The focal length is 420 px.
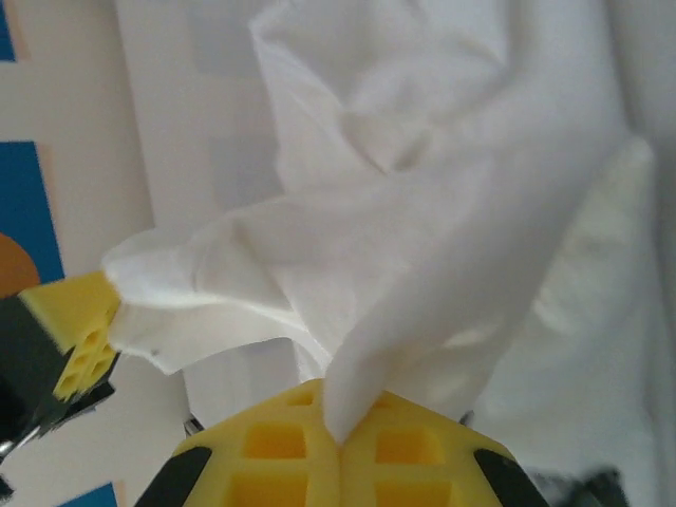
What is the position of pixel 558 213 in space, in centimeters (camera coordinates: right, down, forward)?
(6.7, -1.2, 12.5)

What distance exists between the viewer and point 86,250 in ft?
2.04

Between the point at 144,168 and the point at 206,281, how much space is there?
572mm

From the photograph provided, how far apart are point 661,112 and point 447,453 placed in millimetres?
116

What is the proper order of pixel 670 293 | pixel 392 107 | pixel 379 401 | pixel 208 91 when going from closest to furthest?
1. pixel 379 401
2. pixel 670 293
3. pixel 392 107
4. pixel 208 91

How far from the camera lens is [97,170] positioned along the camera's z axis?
24.73 inches

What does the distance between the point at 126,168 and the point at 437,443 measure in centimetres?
69.9

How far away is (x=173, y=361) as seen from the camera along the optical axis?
210mm

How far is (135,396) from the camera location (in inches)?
26.39

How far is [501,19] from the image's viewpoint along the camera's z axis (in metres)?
0.15

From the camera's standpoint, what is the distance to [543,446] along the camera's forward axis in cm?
15.3

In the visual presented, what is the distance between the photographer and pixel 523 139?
0.468 ft

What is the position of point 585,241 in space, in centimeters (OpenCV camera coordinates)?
(7.9, -0.4, 13.1)

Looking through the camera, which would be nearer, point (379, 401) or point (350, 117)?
point (379, 401)

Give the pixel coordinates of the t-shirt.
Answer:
(423, 211)

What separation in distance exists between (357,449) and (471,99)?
0.14 metres

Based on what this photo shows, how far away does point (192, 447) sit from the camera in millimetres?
64

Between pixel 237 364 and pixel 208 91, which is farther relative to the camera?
pixel 237 364
